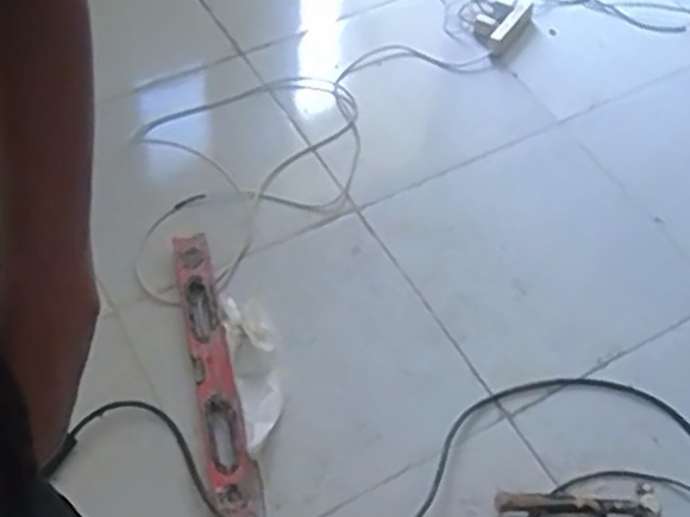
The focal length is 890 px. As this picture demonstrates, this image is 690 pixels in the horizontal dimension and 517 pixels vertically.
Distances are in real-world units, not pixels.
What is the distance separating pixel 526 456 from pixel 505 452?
36 mm

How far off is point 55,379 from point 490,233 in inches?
52.61

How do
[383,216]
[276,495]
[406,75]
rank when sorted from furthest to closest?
[406,75], [383,216], [276,495]

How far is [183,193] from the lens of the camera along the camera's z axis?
1711 millimetres

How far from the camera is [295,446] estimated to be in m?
1.43

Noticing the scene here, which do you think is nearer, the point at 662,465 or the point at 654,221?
the point at 662,465

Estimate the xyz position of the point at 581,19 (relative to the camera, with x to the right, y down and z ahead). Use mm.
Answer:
(552, -559, 2111)

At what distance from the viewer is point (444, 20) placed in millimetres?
2123

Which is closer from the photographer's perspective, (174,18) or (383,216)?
(383,216)

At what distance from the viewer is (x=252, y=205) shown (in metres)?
1.73

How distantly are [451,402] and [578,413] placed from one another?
0.22m

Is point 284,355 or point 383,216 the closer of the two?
point 284,355

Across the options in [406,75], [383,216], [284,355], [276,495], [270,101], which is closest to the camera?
[276,495]

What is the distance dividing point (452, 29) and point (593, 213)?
592 millimetres

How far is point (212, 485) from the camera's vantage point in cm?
138.6

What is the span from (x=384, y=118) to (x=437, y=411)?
0.97 metres

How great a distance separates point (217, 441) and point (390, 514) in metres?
0.30

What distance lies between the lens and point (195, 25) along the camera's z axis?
6.658 feet

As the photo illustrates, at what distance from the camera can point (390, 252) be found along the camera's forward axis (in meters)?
1.69

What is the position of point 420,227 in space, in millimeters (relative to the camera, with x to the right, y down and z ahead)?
(146, -60, 1727)

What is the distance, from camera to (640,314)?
1669mm

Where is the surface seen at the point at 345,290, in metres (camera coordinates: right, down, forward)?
(0.001, 0.059, 1.626)

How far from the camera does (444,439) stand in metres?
1.46
